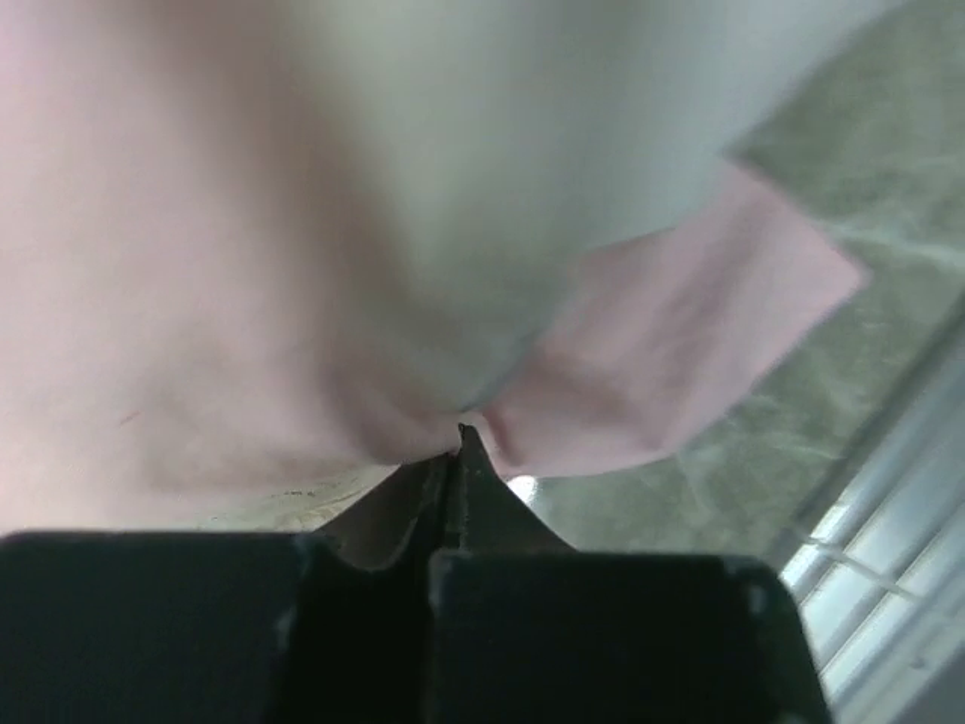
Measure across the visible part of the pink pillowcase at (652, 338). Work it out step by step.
True size ≈ 8.3 cm
Edge pixels: (587, 266), (722, 415)
Size in the image = √((722 - 587)² + (415 - 266)²) = 201 px
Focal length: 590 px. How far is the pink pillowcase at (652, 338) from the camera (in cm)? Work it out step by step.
Distance = focal length × true size / size in the image = 590 × 8.3 / 201 = 24.4 cm
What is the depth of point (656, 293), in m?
0.23
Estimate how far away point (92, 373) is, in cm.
21.7
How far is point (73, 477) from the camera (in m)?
0.22
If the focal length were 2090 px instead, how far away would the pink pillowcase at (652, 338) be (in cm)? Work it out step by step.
Distance = focal length × true size / size in the image = 2090 × 8.3 / 201 = 86.3 cm
